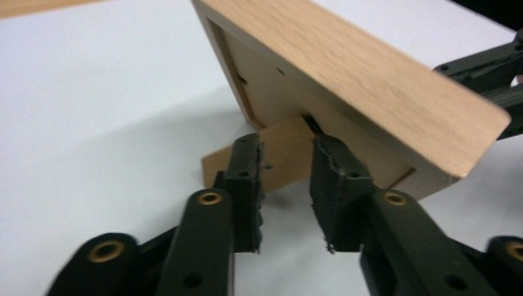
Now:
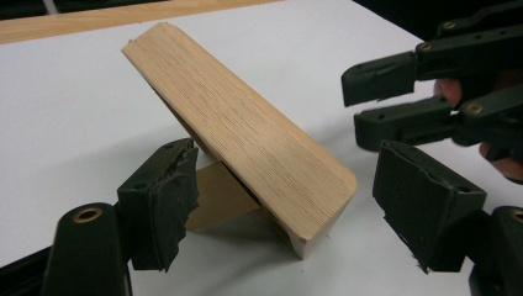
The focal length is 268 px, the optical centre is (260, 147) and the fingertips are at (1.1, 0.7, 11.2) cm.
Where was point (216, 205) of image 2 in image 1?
[286, 166]
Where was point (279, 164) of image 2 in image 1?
[409, 98]
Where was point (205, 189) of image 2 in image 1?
[273, 150]
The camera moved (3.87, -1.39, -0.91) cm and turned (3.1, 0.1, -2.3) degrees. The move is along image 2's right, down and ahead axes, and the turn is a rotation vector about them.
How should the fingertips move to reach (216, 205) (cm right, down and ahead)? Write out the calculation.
Match in image 1: (286, 166)
Lens distortion: small
With the camera's turn undone = (286, 166) rotated by (-3.1, -0.1, 2.3) degrees = (285, 182)
Shift in x = 285 - 216 = 69 px
Pixels from centre = 285 - 260 = 25 px
Depth = (focal length * move right - pixels from centre * move ahead) / shift = (268 * 3.87 - 25 * (-0.91)) / 69 = (1037.16 - (-22.75)) / 69 = 1059.91 / 69 = 15.4 cm
Right of the camera = (x - centre x) * depth / focal length = (216 - 260) * 15.4 / 268 = -2.5 cm
Down from the camera = (y - centre y) * depth / focal length = (205 - 147) * 15.4 / 268 = 3.3 cm
From the fingertips = (right, down, depth) - fingertips = (-2.5, 3.3, 15.4) - (1.1, 0.7, 11.2) = (-3.6, 2.6, 4.2) cm
Would closing now pinch that exact spot? no
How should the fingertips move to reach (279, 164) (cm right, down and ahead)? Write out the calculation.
Match in image 1: (409, 98)
Lens distortion: small
With the camera's turn undone = (409, 98) rotated by (-3.1, -0.1, 2.3) degrees = (409, 119)
Shift in x = 409 - 279 = 130 px
Pixels from centre = 409 - 260 = 149 px
Depth = (focal length * move right - pixels from centre * move ahead) / shift = (268 * 3.87 - 149 * (-0.91)) / 130 = (1037.16 - (-135.59)) / 130 = 1172.75 / 130 = 9.0 cm
Right of the camera = (x - centre x) * depth / focal length = (279 - 260) * 9.0 / 268 = 0.6 cm
Down from the camera = (y - centre y) * depth / focal length = (164 - 147) * 9.0 / 268 = 0.6 cm
From the fingertips = (right, down, depth) - fingertips = (0.6, 0.6, 9.0) - (1.1, 0.7, 11.2) = (-0.5, -0.1, -2.2) cm
Would closing now pinch that exact spot? yes
